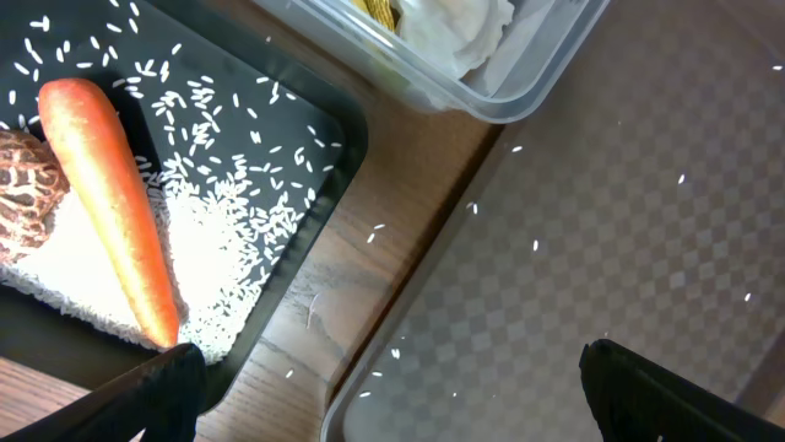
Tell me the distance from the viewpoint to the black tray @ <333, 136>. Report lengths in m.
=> ~0.229 metres
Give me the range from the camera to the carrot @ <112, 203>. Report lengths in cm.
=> ~19.2 centimetres
